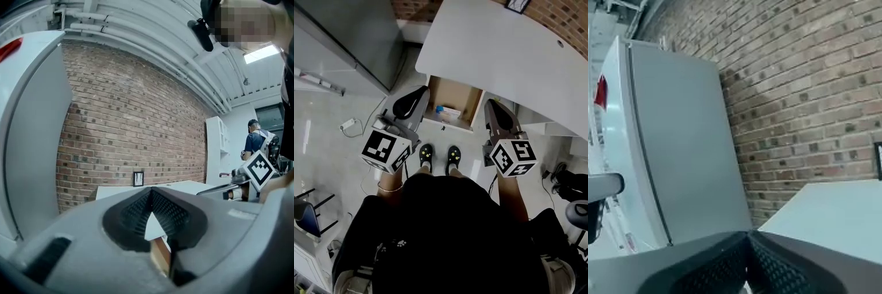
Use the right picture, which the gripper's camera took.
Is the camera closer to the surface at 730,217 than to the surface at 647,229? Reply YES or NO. NO
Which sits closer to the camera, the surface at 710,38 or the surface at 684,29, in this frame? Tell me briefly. The surface at 710,38.
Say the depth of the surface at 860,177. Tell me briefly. Estimated at 62.1cm.
